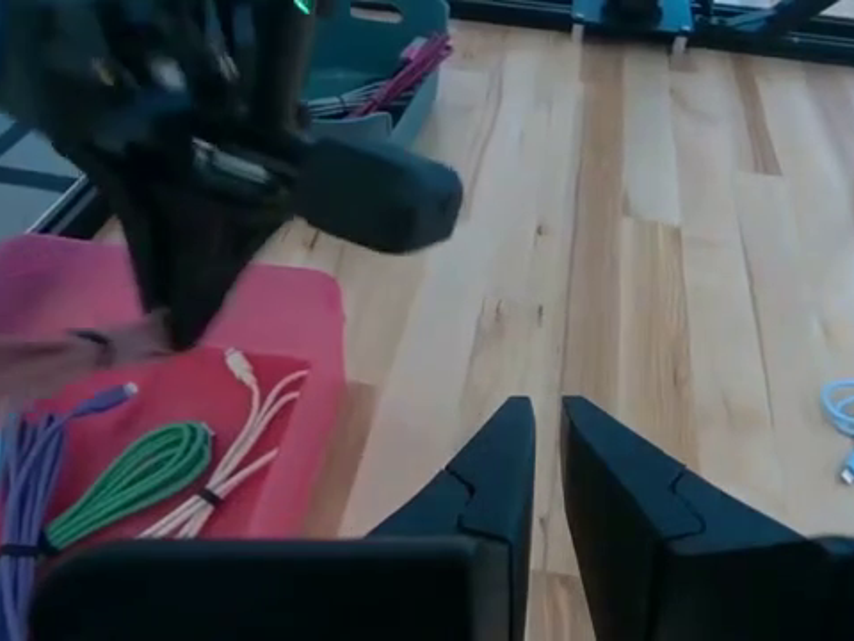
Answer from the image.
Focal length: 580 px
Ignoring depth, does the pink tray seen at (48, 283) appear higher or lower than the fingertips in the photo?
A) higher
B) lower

A) higher

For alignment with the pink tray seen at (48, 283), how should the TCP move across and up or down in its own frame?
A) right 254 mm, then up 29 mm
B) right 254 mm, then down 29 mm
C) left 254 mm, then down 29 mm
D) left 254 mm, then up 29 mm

C) left 254 mm, then down 29 mm

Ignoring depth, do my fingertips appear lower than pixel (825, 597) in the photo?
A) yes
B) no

B) no

